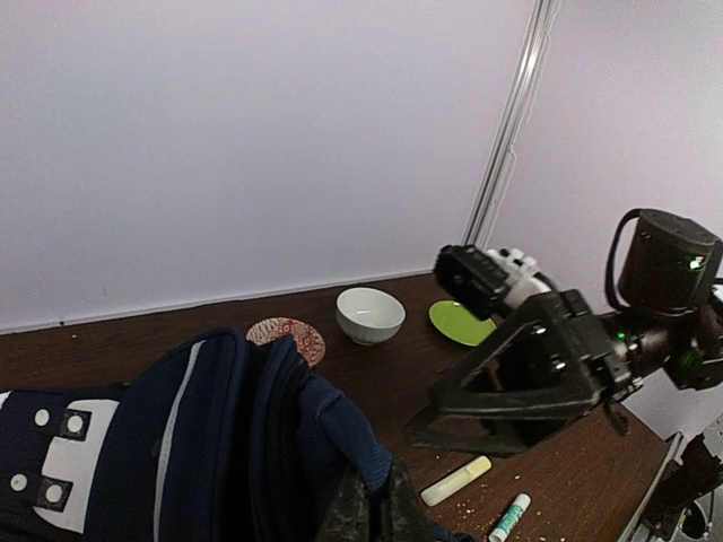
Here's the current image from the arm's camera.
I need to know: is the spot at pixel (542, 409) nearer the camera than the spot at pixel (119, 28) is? yes
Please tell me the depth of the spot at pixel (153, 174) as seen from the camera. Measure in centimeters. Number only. 50.8
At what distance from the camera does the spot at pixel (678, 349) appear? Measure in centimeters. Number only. 21.2
